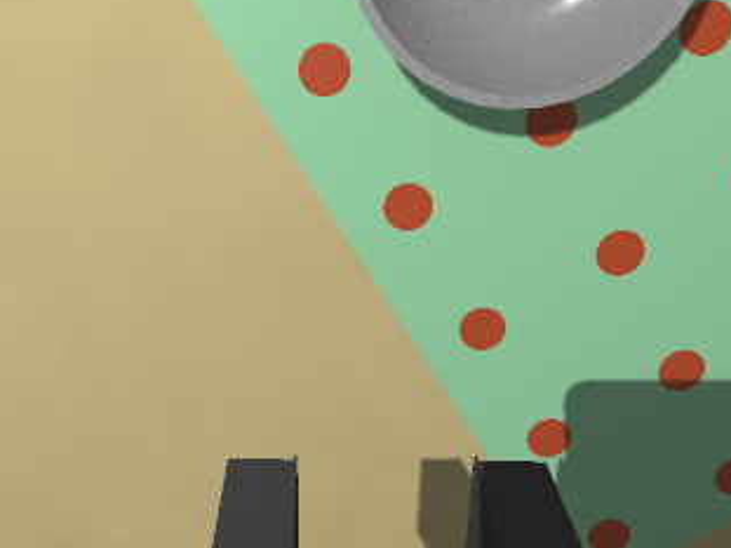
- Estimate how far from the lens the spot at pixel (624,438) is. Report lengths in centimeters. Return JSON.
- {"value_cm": 27.7}
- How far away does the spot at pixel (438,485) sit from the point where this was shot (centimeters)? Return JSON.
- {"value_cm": 28.2}
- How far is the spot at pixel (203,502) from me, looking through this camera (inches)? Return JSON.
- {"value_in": 11.0}
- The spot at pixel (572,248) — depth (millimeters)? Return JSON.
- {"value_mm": 254}
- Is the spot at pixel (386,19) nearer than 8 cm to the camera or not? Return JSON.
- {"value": false}
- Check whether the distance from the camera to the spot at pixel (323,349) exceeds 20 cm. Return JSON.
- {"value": true}
